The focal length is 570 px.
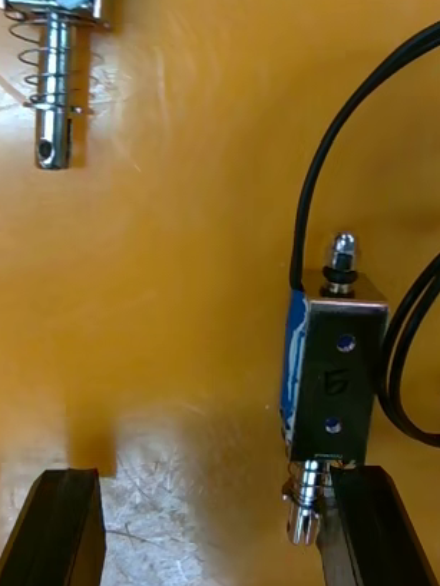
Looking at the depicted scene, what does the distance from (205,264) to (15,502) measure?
63 millimetres

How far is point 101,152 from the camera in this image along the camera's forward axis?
3.81 inches

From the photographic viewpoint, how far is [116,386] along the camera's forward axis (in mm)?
111

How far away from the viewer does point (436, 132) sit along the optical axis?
9.7cm

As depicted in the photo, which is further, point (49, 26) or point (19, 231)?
point (19, 231)

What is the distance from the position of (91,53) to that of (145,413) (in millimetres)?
68

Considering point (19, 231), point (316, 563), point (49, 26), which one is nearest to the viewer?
point (49, 26)

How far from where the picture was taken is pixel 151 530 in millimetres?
122

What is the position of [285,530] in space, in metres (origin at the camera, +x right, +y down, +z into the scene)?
(0.014, 0.049, 0.123)

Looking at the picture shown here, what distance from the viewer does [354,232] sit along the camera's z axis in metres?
0.10

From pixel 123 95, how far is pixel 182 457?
0.233ft

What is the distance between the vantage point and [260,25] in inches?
3.57

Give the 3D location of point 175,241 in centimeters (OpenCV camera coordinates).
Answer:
(-0.8, -1.0, 10.2)

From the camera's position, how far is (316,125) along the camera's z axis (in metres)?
0.10

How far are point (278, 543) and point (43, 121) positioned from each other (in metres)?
0.10

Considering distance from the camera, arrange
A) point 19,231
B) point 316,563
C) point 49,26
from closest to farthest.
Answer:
point 49,26 → point 19,231 → point 316,563

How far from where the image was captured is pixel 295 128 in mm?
96

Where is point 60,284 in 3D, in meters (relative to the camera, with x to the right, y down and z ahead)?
(-0.029, -0.002, 0.104)

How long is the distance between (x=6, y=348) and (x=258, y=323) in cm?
4.8

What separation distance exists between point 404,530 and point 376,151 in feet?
0.20

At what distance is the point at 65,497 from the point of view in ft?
0.32

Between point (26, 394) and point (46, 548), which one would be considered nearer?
point (46, 548)
